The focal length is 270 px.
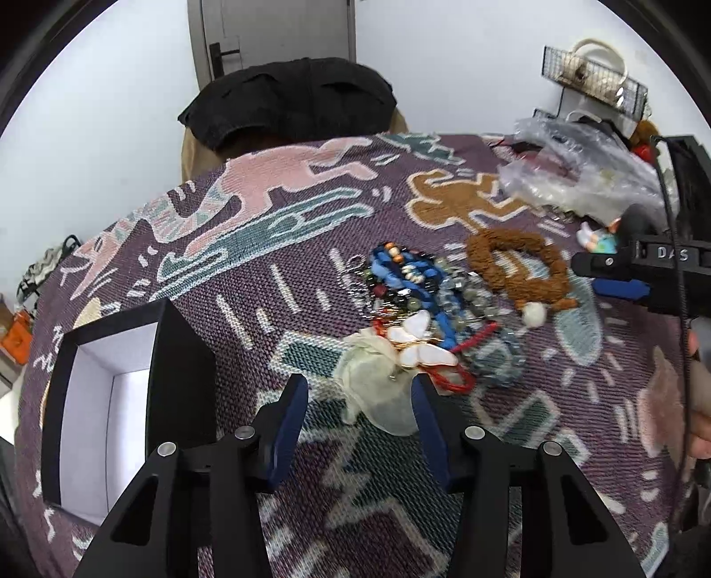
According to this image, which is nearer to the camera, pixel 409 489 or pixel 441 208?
pixel 409 489

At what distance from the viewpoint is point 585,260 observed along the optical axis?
0.494 ft

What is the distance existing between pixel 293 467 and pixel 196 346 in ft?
0.28

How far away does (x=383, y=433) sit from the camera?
13.1 cm

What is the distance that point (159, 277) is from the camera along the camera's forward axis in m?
0.21

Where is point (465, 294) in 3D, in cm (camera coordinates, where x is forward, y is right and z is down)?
(17.1, 7.1, -1.0)

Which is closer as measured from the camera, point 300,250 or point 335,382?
point 335,382

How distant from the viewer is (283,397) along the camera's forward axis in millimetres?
100

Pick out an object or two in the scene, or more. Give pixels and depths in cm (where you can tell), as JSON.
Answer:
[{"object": "open box", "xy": [111, 400]}, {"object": "pale pouch", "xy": [378, 391], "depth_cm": 13.9}]

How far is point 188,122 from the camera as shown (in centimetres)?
36.8

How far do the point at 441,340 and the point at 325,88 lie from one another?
1.922ft

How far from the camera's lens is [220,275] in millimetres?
205

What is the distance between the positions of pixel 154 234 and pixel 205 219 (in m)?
0.08

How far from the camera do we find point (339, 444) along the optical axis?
0.420ft

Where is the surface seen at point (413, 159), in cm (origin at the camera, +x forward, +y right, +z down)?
(32.9, 7.7, -20.5)

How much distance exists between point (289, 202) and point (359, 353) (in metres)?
0.20

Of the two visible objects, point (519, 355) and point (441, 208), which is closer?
point (519, 355)

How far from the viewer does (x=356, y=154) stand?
0.34m
